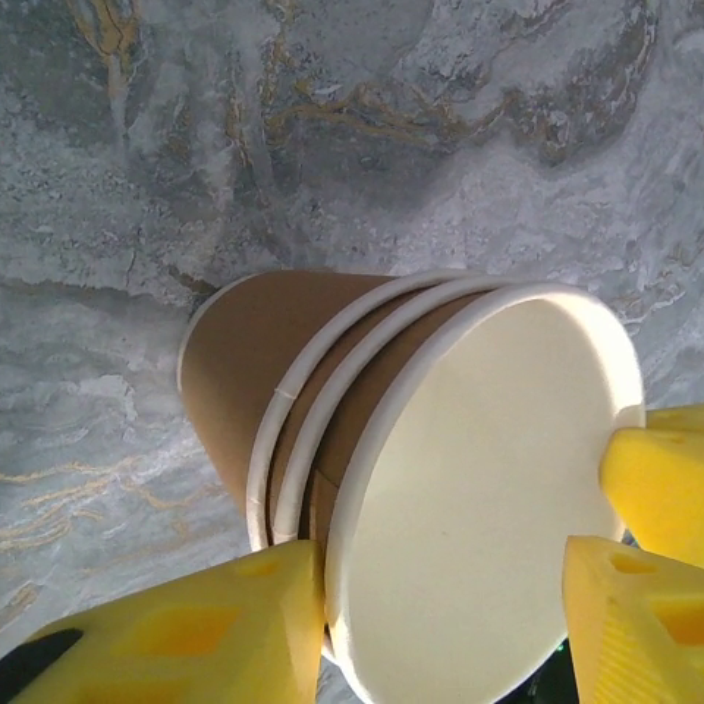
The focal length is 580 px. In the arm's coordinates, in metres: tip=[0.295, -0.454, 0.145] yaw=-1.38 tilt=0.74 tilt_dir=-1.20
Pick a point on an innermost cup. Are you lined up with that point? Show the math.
Innermost cup: pixel (480, 484)
Spot straight below the gripper: (193, 382)
Error right in the image ≈ 0.032 m
Error up in the image ≈ -0.008 m
Image right, in the arm's axes = (cos(yaw), sin(yaw)) = (cos(-1.38), sin(-1.38)) = (0.190, -0.982)
Image up, in the arm's axes = (-sin(yaw), cos(yaw)) = (0.982, 0.190)
Move = error right × image right + error up × image up = 0.032 × (0.190, -0.982) + (-0.008) × (0.982, 0.190) = (-0.002, -0.033) m
Target = tip + move = (0.295, -0.454) + (-0.002, -0.033) = (0.293, -0.487) m
Distance to move = √((-0.002)² + (-0.033)²) = 0.033 m
Lined up (within 0.02 m)? 0.033 ≥ 0.02, so no
